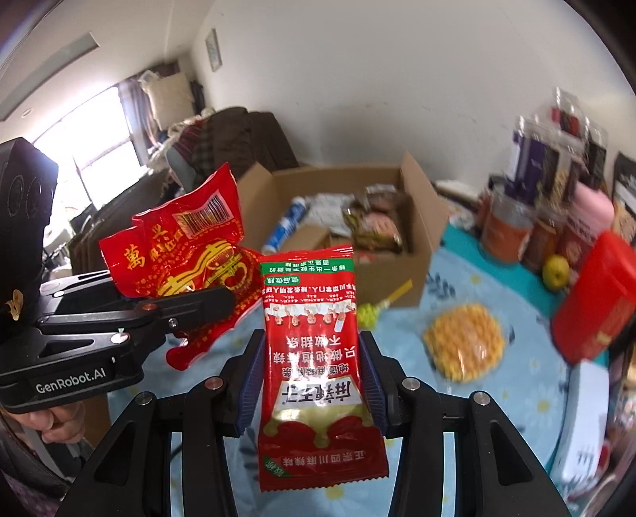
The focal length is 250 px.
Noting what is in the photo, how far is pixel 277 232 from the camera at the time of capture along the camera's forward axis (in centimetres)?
37.4

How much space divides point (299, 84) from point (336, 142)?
32.1 centimetres

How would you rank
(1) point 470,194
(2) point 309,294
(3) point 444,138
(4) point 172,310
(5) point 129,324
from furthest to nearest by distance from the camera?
(3) point 444,138
(1) point 470,194
(2) point 309,294
(4) point 172,310
(5) point 129,324

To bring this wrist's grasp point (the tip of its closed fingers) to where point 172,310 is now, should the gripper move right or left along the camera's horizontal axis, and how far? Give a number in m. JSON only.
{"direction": "left", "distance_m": 0.064}

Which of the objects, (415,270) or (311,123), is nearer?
(415,270)

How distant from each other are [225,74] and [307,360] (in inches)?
80.04

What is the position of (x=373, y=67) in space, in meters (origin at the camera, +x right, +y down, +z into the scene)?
(0.169, -0.573, 0.494)

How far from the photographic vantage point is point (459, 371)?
0.188 metres

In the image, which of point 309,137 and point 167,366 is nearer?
point 167,366

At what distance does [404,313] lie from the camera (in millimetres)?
272

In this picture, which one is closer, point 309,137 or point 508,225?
point 508,225

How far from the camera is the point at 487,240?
30.8 centimetres

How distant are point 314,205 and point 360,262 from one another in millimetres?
195

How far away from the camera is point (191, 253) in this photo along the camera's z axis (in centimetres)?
11.9

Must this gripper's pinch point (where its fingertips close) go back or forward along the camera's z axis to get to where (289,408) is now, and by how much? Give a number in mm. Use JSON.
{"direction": "back", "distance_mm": 34}

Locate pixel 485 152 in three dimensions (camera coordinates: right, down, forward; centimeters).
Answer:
(37.7, -26.2, 39.3)

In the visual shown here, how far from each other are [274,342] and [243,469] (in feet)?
0.527

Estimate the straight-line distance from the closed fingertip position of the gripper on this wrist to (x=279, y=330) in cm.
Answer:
2.3

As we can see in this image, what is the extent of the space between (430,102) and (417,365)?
0.575 meters

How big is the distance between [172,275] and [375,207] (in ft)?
0.989

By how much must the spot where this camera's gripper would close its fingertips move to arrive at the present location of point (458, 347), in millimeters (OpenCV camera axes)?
(137, 36, 68)

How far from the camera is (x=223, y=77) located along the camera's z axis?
4.483ft

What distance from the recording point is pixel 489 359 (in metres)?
0.184

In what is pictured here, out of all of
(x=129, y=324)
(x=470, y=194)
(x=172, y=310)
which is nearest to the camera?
(x=129, y=324)

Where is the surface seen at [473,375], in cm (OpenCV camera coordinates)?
(15.3, 9.9, 18.2)

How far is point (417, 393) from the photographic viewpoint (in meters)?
0.070

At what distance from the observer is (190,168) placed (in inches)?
27.98
